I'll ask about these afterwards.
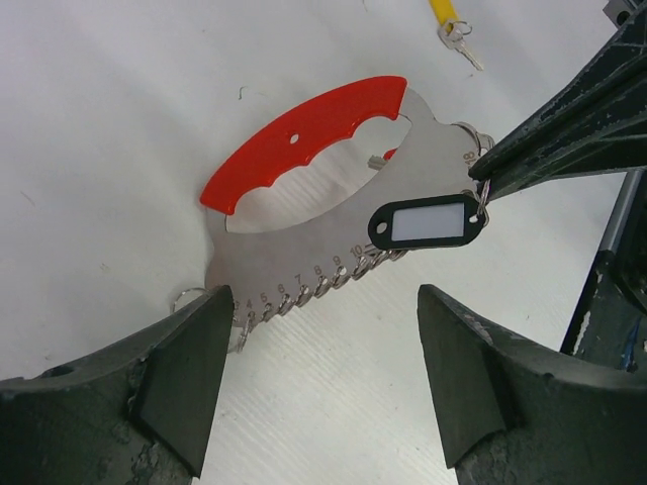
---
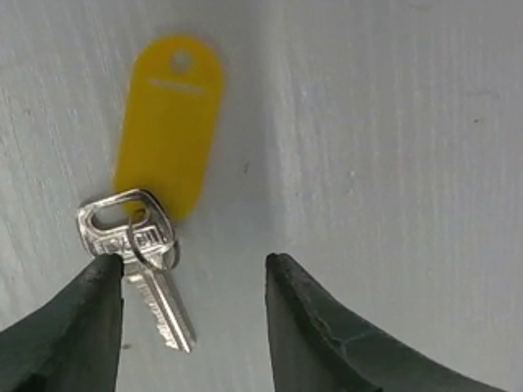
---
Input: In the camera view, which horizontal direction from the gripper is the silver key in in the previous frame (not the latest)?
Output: right
